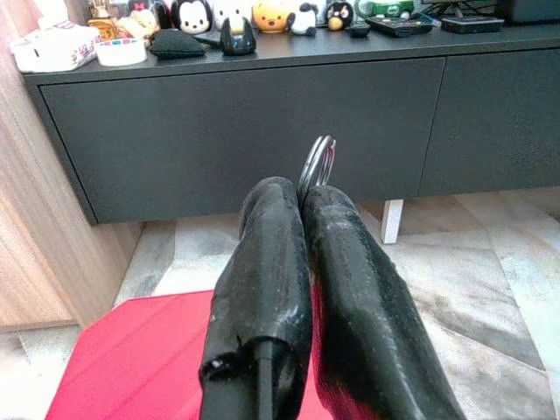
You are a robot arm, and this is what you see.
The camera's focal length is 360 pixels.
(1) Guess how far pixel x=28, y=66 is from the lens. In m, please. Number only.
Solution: 0.633
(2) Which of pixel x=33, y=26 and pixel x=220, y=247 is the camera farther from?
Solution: pixel x=220, y=247
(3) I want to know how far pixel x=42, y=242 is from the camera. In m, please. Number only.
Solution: 0.653
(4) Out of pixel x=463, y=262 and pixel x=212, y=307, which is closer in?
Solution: pixel x=212, y=307
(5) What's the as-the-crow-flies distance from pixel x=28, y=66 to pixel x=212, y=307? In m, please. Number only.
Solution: 0.765
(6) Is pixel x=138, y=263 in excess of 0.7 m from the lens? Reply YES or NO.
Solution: YES.
